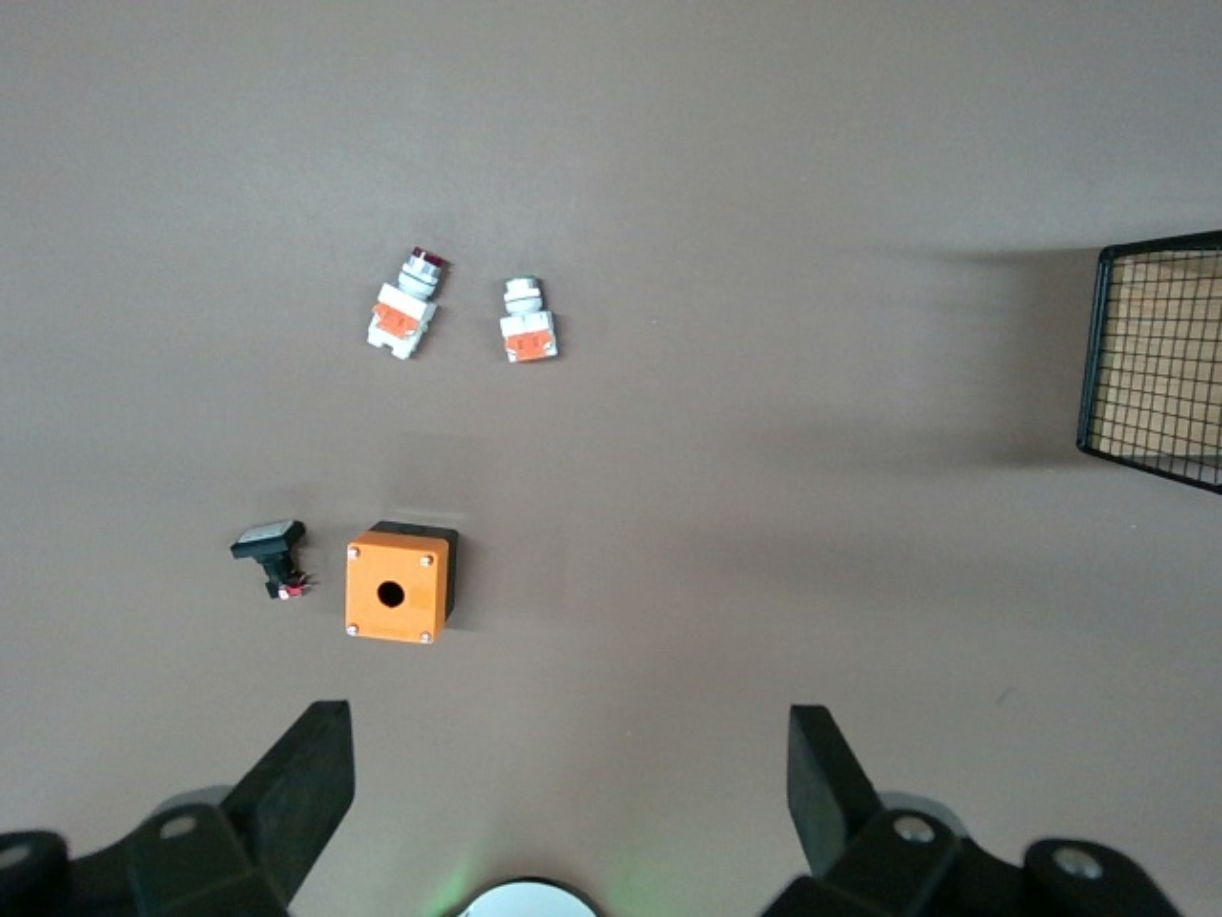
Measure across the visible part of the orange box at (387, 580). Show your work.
Actual span ~ 8.1 cm
Edges: (348, 578), (453, 585)
Apparent span = sqrt((453 - 348)**2 + (585 - 578)**2) = 105 px
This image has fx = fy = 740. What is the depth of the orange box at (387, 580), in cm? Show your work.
Depth = focal length * actual span / apparent span = 740 * 8.1 / 105 = 57.1 cm
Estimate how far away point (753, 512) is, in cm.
61.5
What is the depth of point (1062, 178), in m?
0.552
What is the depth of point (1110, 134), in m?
0.544
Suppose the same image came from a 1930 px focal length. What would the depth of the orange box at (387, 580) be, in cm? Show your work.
Depth = focal length * actual span / apparent span = 1930 * 8.1 / 105 = 148.9 cm
